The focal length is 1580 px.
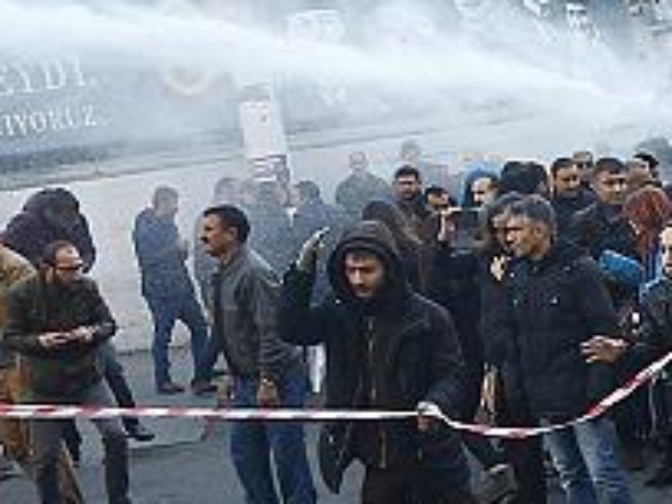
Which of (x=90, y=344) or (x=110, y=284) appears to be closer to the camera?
(x=90, y=344)

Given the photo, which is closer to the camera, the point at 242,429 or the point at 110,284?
the point at 242,429

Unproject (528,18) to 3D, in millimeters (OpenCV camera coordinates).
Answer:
(2397, -2901, 19856)

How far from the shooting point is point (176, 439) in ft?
35.2

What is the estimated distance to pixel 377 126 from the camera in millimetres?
17491

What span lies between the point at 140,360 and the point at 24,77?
9.69 ft

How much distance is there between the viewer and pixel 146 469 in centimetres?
991

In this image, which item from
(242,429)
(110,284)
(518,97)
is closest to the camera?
(242,429)

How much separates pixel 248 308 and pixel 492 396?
1.35 m

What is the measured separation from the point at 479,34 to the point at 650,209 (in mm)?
11142

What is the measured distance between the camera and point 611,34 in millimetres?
21325

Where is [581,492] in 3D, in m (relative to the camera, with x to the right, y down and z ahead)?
(1.09, 1.07, 6.95)

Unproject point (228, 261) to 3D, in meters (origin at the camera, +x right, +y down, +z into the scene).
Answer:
(-0.54, 0.05, 7.98)

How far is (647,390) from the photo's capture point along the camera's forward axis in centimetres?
861

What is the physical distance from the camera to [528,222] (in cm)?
668

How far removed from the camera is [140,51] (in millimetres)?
15678

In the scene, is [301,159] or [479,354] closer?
[479,354]

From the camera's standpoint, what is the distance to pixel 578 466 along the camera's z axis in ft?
22.8

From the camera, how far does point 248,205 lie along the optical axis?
13868 millimetres

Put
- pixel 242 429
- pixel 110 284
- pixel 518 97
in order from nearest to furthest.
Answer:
pixel 242 429
pixel 110 284
pixel 518 97

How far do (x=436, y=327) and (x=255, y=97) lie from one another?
335 inches

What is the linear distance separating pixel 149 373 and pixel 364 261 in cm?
818

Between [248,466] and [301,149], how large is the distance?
30.4ft
